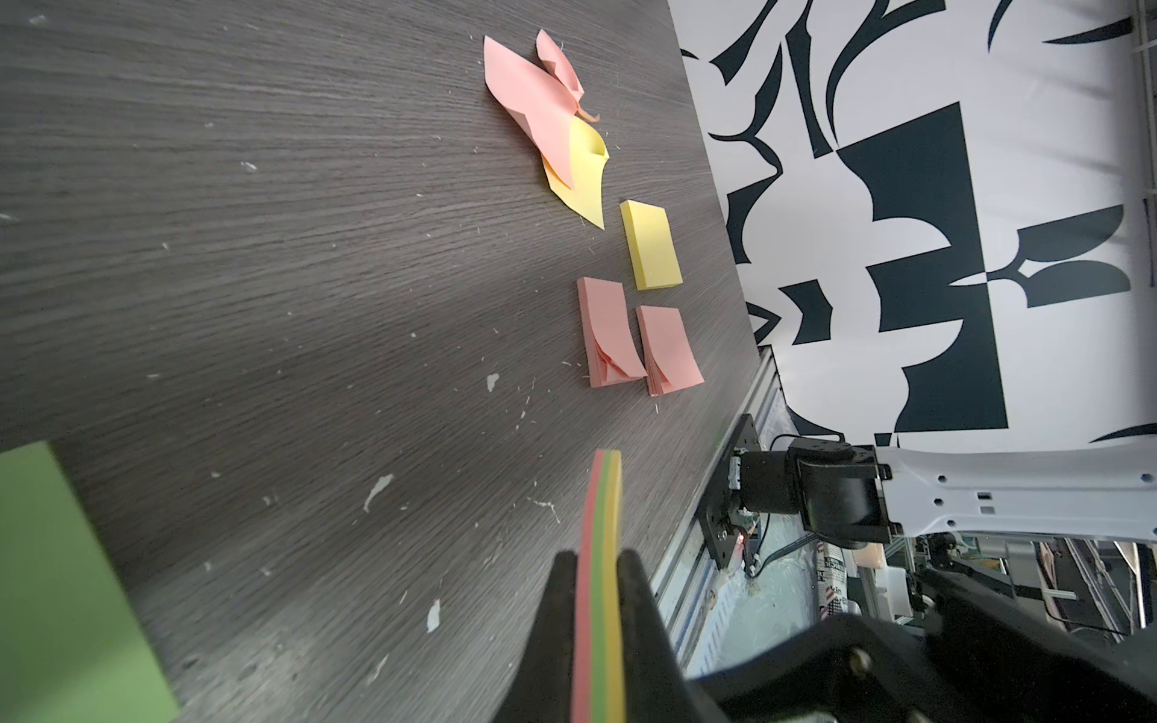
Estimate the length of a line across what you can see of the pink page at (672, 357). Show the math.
Real size: about 7.8 cm
Edge pixels: (664, 307), (677, 389)
Size in pixels = sqrt((677 - 664)^2 + (389 - 307)^2) = 83 px
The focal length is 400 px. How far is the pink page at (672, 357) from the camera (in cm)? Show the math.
Distance = focal length * real size / size in pixels = 400 * 7.8 / 83 = 37.6 cm
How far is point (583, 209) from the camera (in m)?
0.316
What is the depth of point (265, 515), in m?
0.138
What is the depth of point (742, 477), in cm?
44.4
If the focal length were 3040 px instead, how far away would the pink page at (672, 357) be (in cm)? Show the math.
Distance = focal length * real size / size in pixels = 3040 * 7.8 / 83 = 285.7 cm
